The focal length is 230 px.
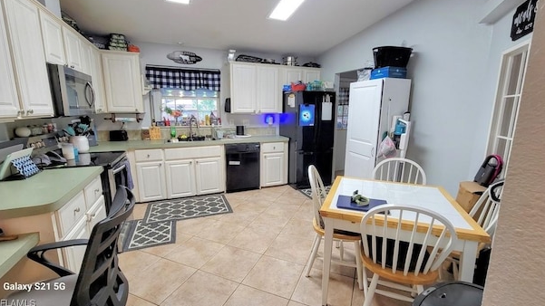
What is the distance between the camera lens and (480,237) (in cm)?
122

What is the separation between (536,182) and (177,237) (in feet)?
8.94

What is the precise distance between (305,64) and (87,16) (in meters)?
3.32

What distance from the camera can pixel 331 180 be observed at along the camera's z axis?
4.21 meters

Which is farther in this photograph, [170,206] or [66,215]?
[170,206]

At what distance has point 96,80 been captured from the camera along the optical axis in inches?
116

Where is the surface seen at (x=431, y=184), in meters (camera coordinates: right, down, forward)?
(1.72, 0.34, 2.46)

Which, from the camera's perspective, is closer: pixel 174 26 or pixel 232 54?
pixel 174 26

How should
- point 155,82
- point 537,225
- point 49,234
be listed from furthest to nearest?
1. point 155,82
2. point 49,234
3. point 537,225

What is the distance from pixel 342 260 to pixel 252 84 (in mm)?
3037

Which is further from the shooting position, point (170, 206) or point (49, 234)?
point (170, 206)

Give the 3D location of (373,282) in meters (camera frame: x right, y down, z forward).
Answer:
(0.61, 0.79, 1.40)

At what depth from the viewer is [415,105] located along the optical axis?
2.55 meters

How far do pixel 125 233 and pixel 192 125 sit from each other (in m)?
1.99

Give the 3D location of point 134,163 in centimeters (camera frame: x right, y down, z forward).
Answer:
(-191, 14, 315)

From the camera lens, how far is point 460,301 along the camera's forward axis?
2.47 feet

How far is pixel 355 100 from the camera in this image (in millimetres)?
2934

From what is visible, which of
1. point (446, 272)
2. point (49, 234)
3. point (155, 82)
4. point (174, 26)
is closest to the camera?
point (49, 234)

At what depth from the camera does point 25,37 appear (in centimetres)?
160

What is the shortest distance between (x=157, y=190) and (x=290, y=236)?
210 centimetres

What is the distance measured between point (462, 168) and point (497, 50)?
103cm

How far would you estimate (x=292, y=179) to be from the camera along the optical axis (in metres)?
4.10

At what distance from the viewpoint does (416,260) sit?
4.69ft
